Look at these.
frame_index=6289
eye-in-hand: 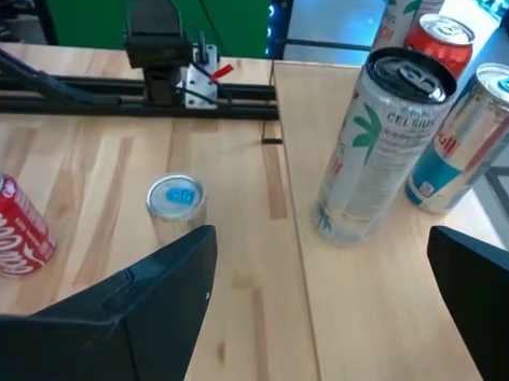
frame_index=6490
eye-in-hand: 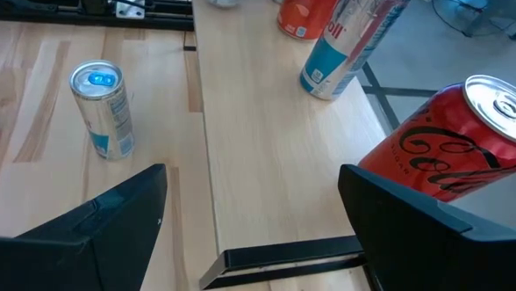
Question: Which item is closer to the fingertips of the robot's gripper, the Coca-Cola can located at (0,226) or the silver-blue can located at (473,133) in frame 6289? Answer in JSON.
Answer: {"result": "silver-blue can"}

